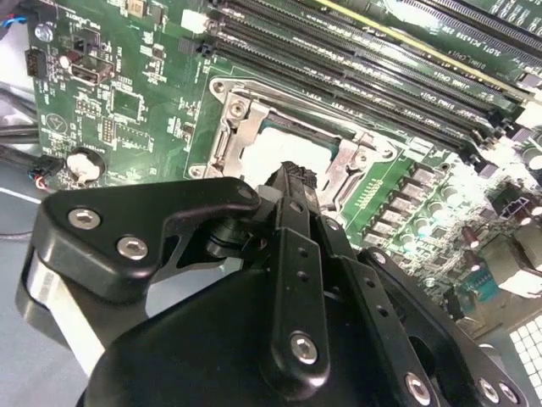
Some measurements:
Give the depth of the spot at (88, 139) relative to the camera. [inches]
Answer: about 7.8 inches
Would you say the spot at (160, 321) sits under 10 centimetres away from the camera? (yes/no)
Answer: yes
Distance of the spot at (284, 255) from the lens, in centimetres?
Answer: about 8.5 centimetres
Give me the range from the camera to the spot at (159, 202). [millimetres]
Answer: about 86 millimetres
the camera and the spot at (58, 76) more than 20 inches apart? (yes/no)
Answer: no
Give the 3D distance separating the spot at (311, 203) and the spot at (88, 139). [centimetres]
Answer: about 14.4 centimetres
